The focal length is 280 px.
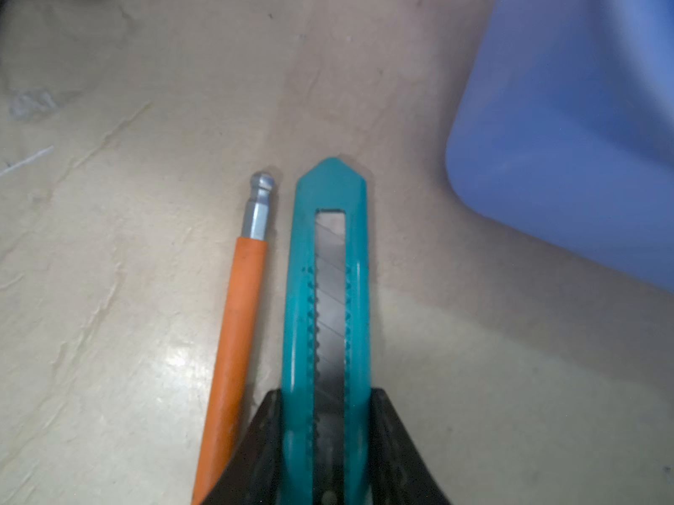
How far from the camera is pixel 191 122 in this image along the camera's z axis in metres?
0.103

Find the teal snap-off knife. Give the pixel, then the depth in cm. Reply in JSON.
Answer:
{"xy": [326, 280], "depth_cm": 9.2}

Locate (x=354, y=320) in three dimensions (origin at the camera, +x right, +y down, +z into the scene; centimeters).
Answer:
(0.5, 2.0, 8.9)

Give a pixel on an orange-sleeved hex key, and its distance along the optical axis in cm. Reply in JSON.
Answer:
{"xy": [238, 333], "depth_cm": 9.0}

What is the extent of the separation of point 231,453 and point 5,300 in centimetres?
9.7

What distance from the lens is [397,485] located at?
65mm

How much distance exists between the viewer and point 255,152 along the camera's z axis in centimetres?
10.3

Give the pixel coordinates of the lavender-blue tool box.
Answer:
(604, 131)

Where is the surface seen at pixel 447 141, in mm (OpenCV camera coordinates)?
(40, -38, 105)

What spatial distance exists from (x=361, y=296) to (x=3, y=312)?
0.128m

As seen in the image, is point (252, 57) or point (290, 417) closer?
point (290, 417)

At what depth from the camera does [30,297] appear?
9.8 centimetres

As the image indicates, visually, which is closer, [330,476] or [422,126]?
[330,476]

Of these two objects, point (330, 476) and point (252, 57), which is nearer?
point (330, 476)

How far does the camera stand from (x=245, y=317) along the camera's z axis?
91mm

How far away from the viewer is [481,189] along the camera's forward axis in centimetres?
8.4

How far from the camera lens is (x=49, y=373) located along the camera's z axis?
0.097 m

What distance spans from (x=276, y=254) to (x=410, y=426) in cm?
7.3

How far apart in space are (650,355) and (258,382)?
0.138 metres

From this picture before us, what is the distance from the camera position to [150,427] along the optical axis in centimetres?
9.7

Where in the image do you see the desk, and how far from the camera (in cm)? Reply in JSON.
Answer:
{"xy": [494, 394], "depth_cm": 10.2}
